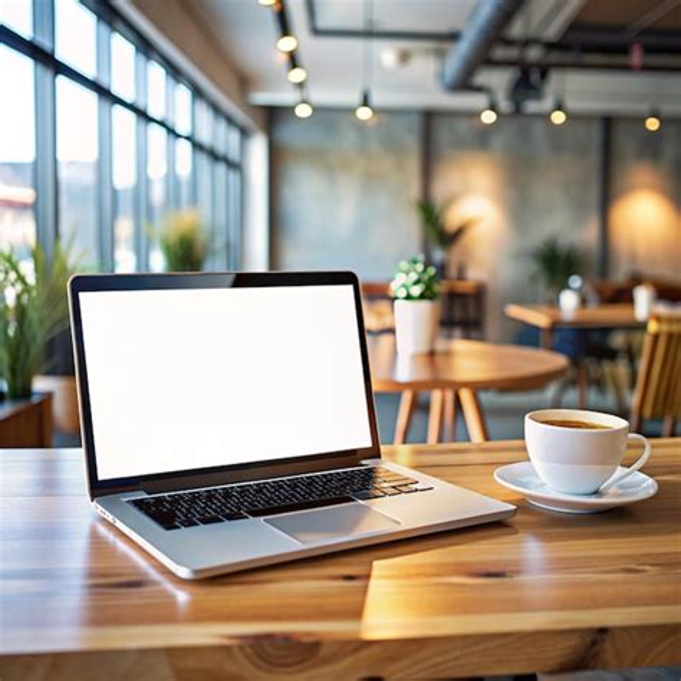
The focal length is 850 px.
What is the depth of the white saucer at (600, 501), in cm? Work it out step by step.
Opposite edges: (492, 477), (657, 492)
Physical span ~ 17.9 cm
Span in the image = sqrt((657 - 492)**2 + (492 - 477)**2) = 166 px
Depth = focal length * physical span / span in the image = 850 * 17.9 / 166 = 91.7 cm
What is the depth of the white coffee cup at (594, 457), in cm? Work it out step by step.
Opposite edges: (526, 451), (650, 451)
Physical span ~ 13.2 cm
Span in the image = 650 - 526 = 124 px
Depth = focal length * physical span / span in the image = 850 * 13.2 / 124 = 90.5 cm
